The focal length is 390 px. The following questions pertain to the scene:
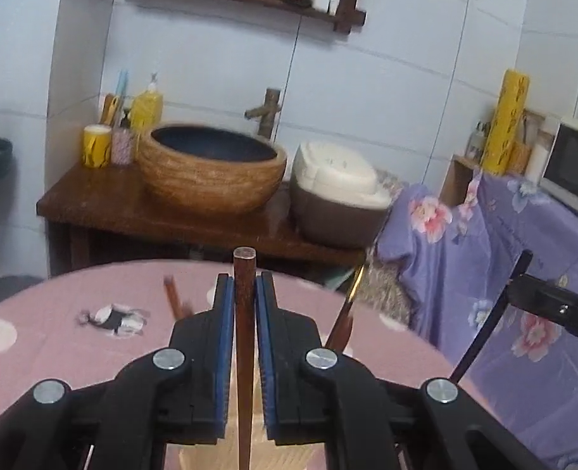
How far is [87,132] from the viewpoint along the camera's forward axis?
0.961 metres

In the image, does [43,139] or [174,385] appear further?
[43,139]

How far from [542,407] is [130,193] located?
1.157 metres

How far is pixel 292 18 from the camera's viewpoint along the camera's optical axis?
3.526 feet

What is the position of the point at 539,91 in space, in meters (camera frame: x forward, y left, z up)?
(1.140, -0.942, 0.481)

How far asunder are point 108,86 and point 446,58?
1.169m

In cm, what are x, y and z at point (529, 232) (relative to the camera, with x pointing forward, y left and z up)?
(97.3, -70.1, -1.4)

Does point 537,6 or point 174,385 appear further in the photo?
point 537,6

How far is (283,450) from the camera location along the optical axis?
0.321m

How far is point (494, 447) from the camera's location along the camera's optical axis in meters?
0.053

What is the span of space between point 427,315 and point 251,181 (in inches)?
21.76

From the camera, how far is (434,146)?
136.3 cm

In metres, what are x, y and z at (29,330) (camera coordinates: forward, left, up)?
(0.437, 0.349, -0.145)

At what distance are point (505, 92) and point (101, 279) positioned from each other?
4.226 feet

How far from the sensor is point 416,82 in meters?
1.237

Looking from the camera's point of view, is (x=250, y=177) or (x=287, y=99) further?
(x=287, y=99)

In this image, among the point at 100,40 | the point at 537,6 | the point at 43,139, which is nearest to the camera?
the point at 43,139

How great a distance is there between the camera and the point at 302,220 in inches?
35.35

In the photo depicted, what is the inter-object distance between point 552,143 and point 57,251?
1.501 m

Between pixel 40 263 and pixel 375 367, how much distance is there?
860 mm

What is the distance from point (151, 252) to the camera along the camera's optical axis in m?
0.909

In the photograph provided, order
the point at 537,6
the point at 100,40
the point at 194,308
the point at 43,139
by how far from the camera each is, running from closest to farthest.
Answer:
the point at 194,308 < the point at 43,139 < the point at 100,40 < the point at 537,6

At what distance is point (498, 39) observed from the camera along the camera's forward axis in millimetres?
1202
